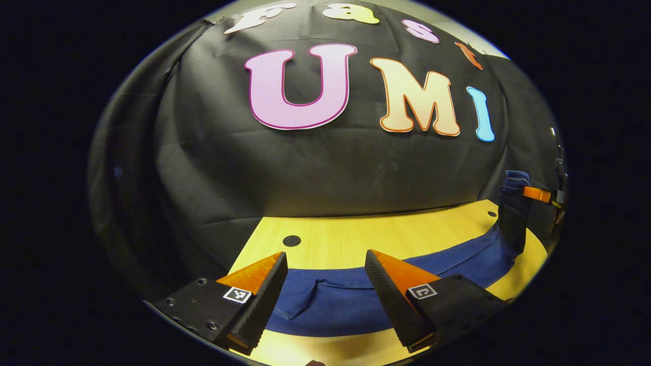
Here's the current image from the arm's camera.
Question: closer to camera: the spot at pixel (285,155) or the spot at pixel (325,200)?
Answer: the spot at pixel (285,155)

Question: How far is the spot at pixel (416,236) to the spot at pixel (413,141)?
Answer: ~0.33 meters

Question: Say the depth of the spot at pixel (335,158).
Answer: ~0.45 meters

